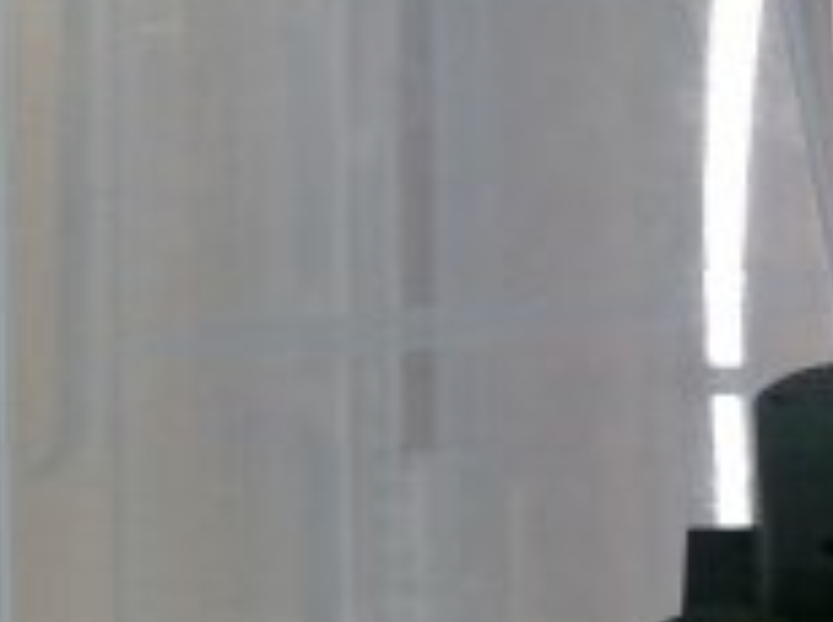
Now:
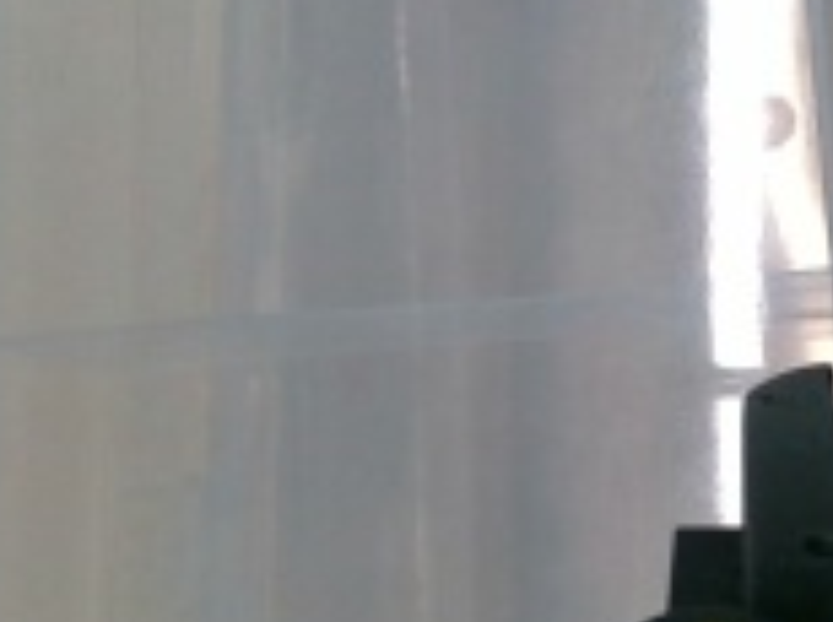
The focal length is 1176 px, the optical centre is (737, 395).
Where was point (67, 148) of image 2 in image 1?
[258, 139]
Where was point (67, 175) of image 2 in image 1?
[258, 165]
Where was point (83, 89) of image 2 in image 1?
[272, 81]
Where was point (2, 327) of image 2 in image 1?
[200, 313]
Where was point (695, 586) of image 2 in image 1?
on the gripper
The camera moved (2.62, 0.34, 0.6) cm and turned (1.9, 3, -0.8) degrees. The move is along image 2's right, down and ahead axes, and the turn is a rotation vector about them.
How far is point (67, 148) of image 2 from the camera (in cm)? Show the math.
Match in image 1: (258, 139)
Lens distortion: small
Corrected for the turn = (258, 139) rotated by (-1.9, -3, 0.8) degrees = (192, 167)
Shift in x = 192 - 67 = 125 px
Pixels from centre = 192 - 737 = -545 px
Depth = (focal length * move right - pixels from centre * move ahead) / shift = (1176 * 2.62 - (-545) * 0.6) / 125 = (3081.12 - (-327)) / 125 = 3408.12 / 125 = 27.3 cm
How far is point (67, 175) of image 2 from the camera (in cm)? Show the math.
Match in image 1: (258, 165)
Lens distortion: small
Corrected for the turn = (258, 165) rotated by (-1.9, -3, 0.8) degrees = (191, 193)
Shift in x = 191 - 67 = 124 px
Pixels from centre = 191 - 737 = -546 px
Depth = (focal length * move right - pixels from centre * move ahead) / shift = (1176 * 2.62 - (-546) * 0.6) / 124 = (3081.12 - (-327.6)) / 124 = 3408.72 / 124 = 27.5 cm
